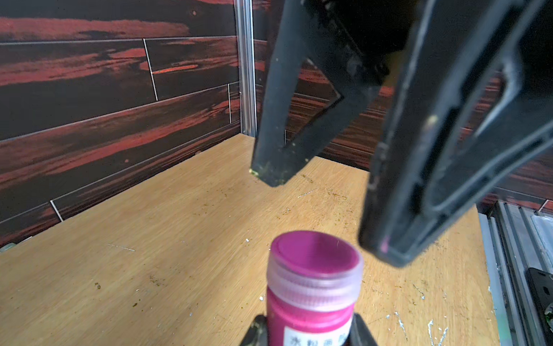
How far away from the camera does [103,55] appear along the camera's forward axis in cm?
45.4

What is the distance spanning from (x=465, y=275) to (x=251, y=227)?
0.37m

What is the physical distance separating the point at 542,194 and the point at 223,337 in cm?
69.1

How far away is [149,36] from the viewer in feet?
1.67

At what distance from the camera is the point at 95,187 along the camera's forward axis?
49.9 centimetres

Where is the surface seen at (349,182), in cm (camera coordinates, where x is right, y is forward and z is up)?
(18.3, 57.8, -2.2)

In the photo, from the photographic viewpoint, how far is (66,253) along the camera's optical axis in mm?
401

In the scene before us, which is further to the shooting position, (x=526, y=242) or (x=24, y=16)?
(x=526, y=242)

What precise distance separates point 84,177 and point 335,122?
1.718 feet

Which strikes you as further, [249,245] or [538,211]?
[538,211]

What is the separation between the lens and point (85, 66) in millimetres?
436

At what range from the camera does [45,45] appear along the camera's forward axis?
0.39 m

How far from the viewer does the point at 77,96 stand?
1.437 ft

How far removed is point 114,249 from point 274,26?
1.430 feet

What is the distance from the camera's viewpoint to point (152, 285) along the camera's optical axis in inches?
13.78

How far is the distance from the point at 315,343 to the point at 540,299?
0.47m

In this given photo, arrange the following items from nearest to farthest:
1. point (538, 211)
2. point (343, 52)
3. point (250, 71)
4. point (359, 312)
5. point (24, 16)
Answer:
1. point (343, 52)
2. point (359, 312)
3. point (24, 16)
4. point (538, 211)
5. point (250, 71)

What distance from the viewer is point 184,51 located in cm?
57.7

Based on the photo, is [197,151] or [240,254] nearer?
[240,254]

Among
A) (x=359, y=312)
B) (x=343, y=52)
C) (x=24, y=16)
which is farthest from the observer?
(x=24, y=16)

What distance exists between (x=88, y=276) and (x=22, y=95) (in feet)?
0.84

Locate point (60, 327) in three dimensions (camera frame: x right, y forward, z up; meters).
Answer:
(-0.255, 0.306, -0.174)

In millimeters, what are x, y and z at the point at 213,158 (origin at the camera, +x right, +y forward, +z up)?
(-163, 664, 34)
